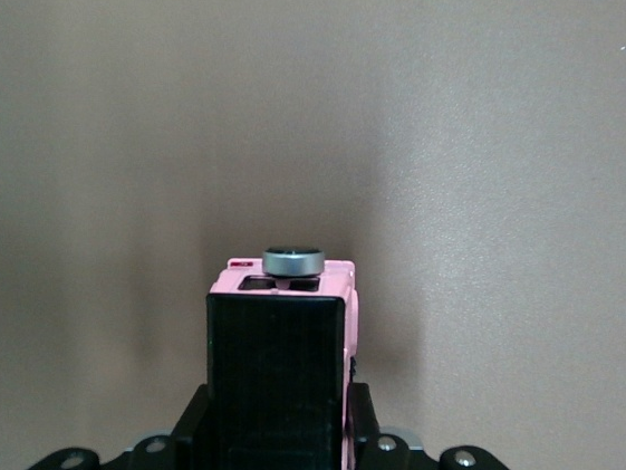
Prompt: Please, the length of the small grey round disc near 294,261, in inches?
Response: 0.8in.

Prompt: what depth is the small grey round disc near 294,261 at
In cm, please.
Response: 14.1cm.

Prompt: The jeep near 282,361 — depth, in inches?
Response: 5.1in.

